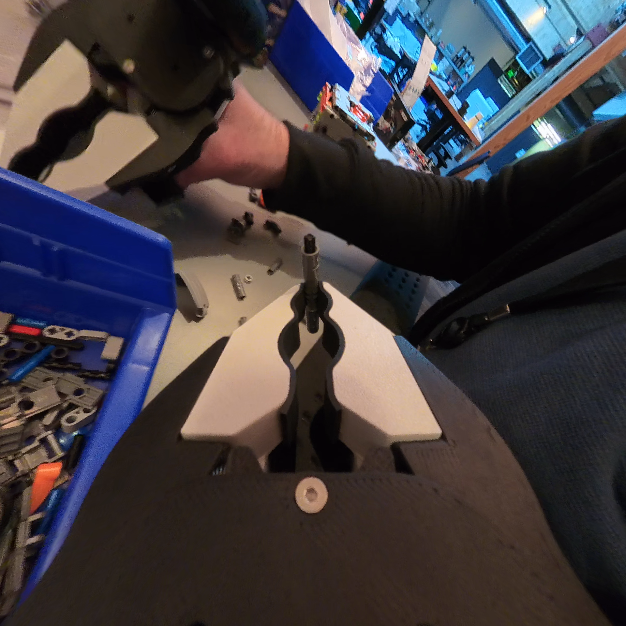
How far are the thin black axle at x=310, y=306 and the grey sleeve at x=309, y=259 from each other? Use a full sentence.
A straight line from the thin black axle at x=310, y=306 to the grey sleeve at x=309, y=259 would be 3.2 cm long.
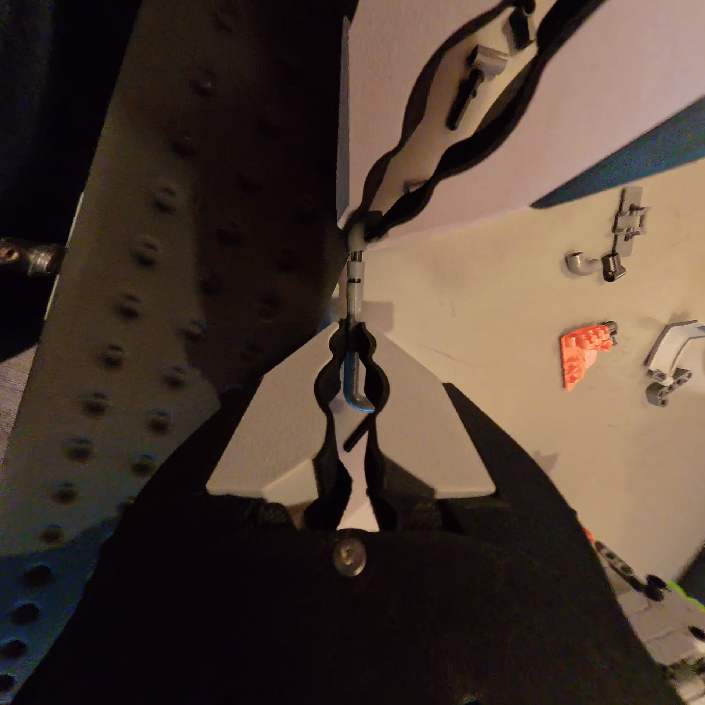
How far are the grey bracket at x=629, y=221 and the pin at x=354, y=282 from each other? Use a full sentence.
A straight line from the grey bracket at x=629, y=221 to the pin at x=354, y=282 would be 17.3 cm long.
